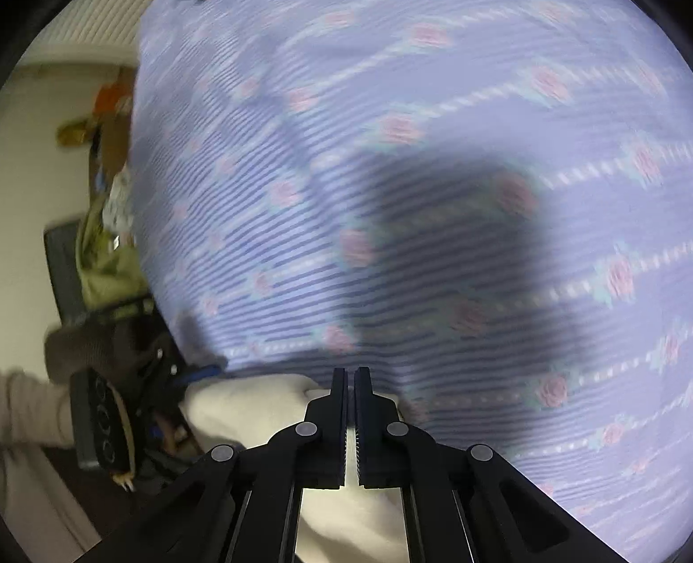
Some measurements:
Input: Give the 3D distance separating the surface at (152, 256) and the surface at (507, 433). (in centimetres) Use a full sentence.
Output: In the real scene, the surface at (152, 256) and the surface at (507, 433) are separated by 38.4 centimetres, point to point.
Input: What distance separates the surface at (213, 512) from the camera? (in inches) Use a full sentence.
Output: Relative to the camera, the surface at (213, 512) sits at a depth of 1.5 inches.
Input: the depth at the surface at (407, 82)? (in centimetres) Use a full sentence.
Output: The surface at (407, 82) appears at a camera distance of 11.3 centimetres.
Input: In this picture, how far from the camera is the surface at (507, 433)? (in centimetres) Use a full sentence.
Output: The distance from the camera to the surface at (507, 433) is 12.0 centimetres.
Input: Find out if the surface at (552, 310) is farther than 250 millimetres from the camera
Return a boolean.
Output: False
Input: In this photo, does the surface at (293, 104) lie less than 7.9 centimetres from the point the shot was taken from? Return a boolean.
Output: False
